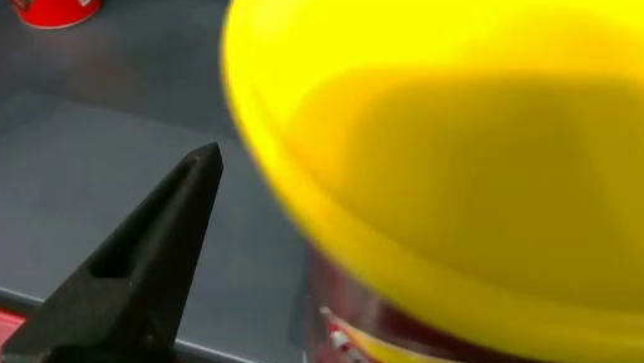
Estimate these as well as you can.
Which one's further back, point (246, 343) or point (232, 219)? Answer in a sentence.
For point (246, 343) versus point (232, 219), the deeper object is point (232, 219).

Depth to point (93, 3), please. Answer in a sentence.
From where the picture was taken, point (93, 3) is about 37 cm away.

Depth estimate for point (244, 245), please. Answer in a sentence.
In this image, the depth of point (244, 245) is roughly 25 cm.

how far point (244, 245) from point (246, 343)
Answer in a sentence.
The distance separating point (244, 245) and point (246, 343) is roughly 6 cm.

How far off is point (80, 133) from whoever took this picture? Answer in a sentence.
The camera sees point (80, 133) at a depth of 30 cm.

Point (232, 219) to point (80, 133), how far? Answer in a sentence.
Point (232, 219) and point (80, 133) are 13 cm apart.

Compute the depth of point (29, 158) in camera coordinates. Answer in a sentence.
Along the camera's viewing axis, point (29, 158) is 29 cm out.

